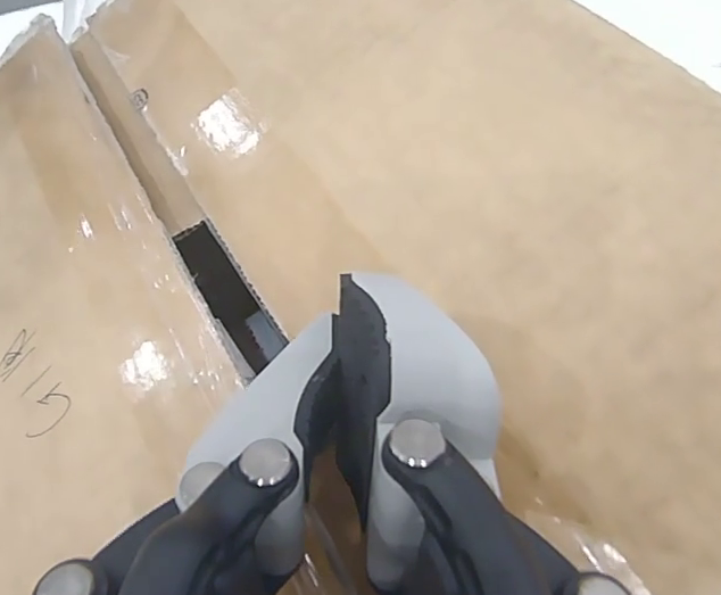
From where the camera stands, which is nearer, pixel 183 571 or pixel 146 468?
pixel 183 571

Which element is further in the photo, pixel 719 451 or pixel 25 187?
pixel 25 187

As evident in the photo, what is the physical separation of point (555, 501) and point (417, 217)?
7.1cm

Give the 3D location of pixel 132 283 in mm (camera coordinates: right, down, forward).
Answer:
(-62, -3, 143)

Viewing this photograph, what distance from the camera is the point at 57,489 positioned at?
0.428 ft

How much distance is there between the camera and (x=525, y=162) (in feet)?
0.434

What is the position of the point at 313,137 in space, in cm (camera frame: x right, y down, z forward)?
(-1.5, -4.5, 15.7)

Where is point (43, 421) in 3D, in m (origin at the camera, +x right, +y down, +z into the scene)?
(-0.084, 0.033, 0.137)

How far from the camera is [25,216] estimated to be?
0.164 meters

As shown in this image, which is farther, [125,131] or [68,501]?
[125,131]

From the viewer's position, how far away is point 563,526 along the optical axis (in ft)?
0.334

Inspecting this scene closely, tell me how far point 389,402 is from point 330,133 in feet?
0.302

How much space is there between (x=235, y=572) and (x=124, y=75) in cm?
18.6

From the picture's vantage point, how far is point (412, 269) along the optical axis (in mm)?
132

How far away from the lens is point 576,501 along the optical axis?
0.337 feet

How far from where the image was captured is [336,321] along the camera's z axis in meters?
0.115

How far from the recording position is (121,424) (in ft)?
0.429

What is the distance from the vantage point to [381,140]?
14.9cm

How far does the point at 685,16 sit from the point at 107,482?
389 millimetres

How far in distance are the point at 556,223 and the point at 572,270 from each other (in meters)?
0.012

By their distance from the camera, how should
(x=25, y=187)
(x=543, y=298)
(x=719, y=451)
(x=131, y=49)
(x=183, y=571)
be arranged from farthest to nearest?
(x=131, y=49), (x=25, y=187), (x=543, y=298), (x=719, y=451), (x=183, y=571)

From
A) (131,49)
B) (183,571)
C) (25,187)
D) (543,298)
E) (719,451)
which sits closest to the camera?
(183,571)
